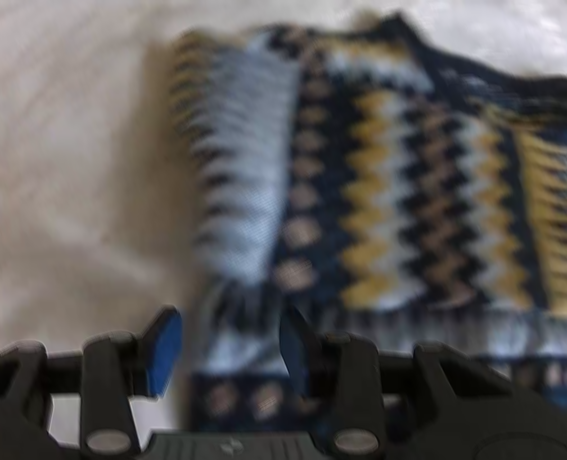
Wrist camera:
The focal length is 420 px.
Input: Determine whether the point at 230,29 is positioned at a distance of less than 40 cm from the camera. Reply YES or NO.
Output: YES.
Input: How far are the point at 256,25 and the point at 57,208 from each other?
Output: 16.3 cm.
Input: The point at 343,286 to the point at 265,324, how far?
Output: 3.5 cm.
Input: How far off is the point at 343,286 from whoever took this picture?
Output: 16.7 cm.
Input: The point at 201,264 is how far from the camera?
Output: 16.7 cm.
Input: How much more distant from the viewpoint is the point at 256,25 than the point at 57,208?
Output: 7.7 cm.
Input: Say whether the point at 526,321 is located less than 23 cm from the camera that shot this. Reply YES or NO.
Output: YES.
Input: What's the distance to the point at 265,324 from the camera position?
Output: 15.6 cm.
